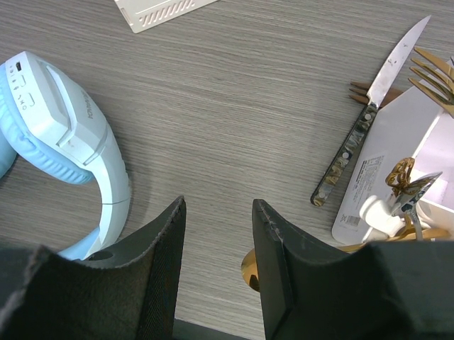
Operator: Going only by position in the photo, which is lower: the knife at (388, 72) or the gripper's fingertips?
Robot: the gripper's fingertips
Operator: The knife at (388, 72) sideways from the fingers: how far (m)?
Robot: 0.171 right
